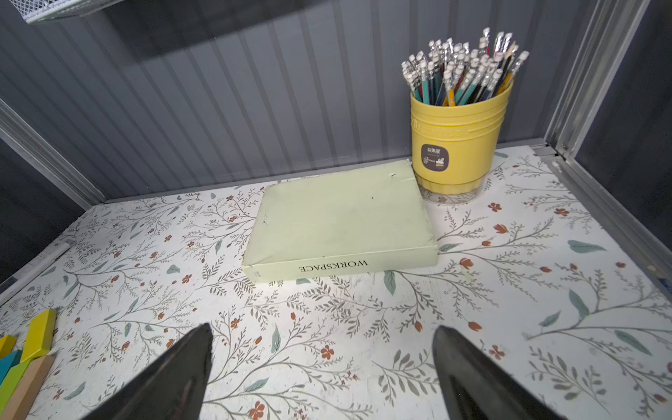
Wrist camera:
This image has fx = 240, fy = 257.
Tell me the distance from the viewpoint to the pale green book at (x=337, y=223). Measure in m. Tell me briefly.
That's 0.354 metres.
how long the pale green book at (x=337, y=223) is? Measure in m. Tell me briefly.
around 0.269 metres
